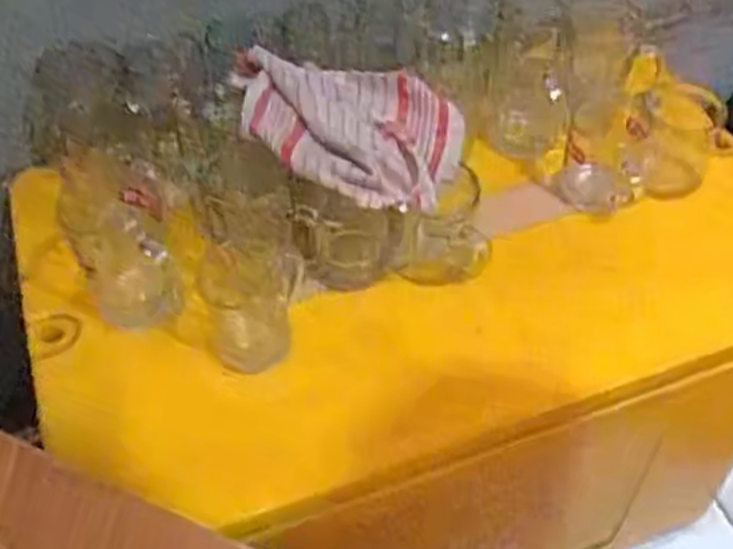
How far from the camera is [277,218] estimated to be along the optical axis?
0.859 meters

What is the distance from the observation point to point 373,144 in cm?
69.3

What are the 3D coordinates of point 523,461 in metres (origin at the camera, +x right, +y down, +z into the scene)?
(0.187, 0.222, 1.050)

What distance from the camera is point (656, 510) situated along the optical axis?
1.082m

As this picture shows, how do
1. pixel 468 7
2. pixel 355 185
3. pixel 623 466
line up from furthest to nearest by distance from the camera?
pixel 623 466 → pixel 468 7 → pixel 355 185

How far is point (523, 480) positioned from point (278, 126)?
0.579 m

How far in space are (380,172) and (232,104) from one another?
19.9 centimetres

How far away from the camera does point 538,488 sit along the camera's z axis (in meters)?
1.061

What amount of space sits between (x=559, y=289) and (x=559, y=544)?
34.4 cm

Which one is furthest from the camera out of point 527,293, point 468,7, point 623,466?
point 623,466

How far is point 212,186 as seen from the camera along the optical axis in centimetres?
81.6

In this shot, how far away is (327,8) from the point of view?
87.5cm

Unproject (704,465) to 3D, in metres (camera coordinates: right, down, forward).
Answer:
(0.406, 0.229, 1.055)

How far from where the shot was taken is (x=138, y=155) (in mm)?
780

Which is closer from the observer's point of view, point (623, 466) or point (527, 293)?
point (527, 293)

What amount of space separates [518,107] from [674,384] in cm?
36.4

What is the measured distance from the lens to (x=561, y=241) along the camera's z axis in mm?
880

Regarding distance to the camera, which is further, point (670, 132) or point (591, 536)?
point (591, 536)

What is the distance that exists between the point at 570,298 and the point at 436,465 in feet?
0.842

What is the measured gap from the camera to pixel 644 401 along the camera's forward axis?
3.328 feet

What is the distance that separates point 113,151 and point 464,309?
39.7 cm

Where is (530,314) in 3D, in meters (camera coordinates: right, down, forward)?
(0.183, 0.045, 0.980)

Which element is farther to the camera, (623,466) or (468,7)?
(623,466)
